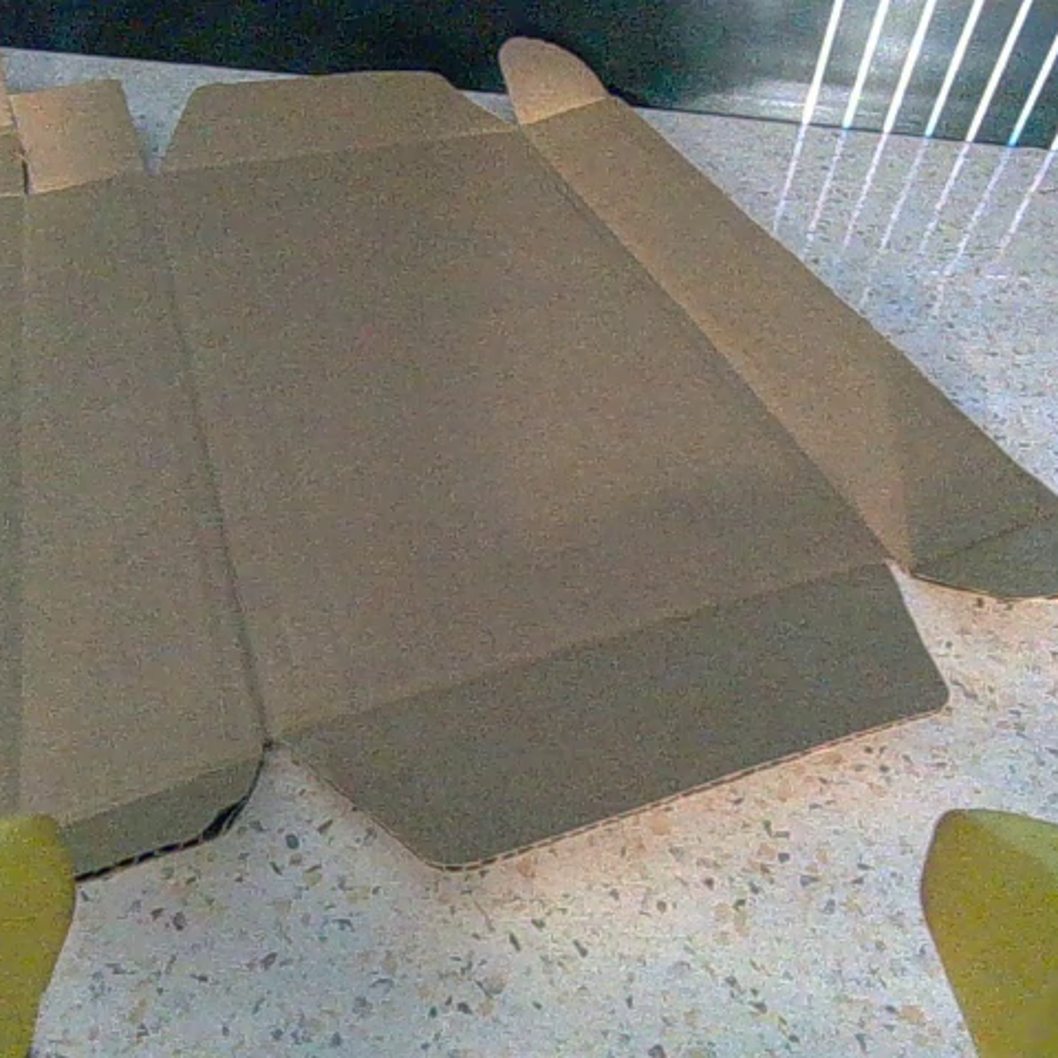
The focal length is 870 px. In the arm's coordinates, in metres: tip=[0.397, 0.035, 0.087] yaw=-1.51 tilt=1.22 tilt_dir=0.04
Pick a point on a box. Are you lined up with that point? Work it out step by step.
Box: at (609, 717)
Spot straight below the gripper: (478, 1042)
Error right in the image: about 0.029 m
Error up in the image: about 0.063 m
Image right, in the arm's axes = (cos(yaw), sin(yaw)) = (cos(-1.51), sin(-1.51)) = (0.061, -0.998)
Image up, in the arm's axes = (-sin(yaw), cos(yaw)) = (0.998, 0.061)
Move = error right * image right + error up * image up = 0.029 * (0.061, -0.998) + 0.063 * (0.998, 0.061) = (0.065, -0.025) m
Goal = tip + move = (0.397, 0.035) + (0.065, -0.025) = (0.462, 0.010) m
Length of the move = sqrt(0.065^2 + (-0.025)^2) = 0.070 m
Lined up (within 0.02 m)? 0.070 >= 0.02, so no
